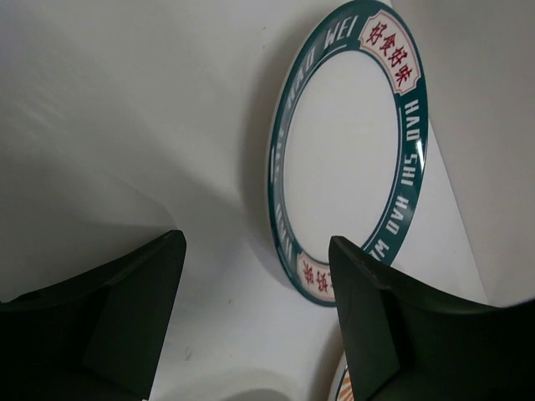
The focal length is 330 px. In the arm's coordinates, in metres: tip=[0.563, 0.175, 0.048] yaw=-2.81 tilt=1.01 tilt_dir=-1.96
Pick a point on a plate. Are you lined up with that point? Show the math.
Plate: pixel (348, 142)
Going straight down, the gripper lands at: (218, 229)
Gap right in the image ≈ 0.117 m
Gap up in the image ≈ 0.044 m
Image right, in the arm's axes = (cos(yaw), sin(yaw)) = (cos(-2.81), sin(-2.81)) = (-0.946, -0.326)
Image up, in the arm's axes = (-sin(yaw), cos(yaw)) = (0.326, -0.946)
Move = gap right × image right + gap up × image up = 0.117 × (-0.946, -0.326) + 0.044 × (0.326, -0.946) = (-0.096, -0.080) m
New position = tip + move = (0.563, 0.175) + (-0.096, -0.080) = (0.467, 0.095) m
Distance to move = √((-0.096)² + (-0.080)²) = 0.125 m
Lined up (within 0.02 m)? 0.125 ≥ 0.02, so no
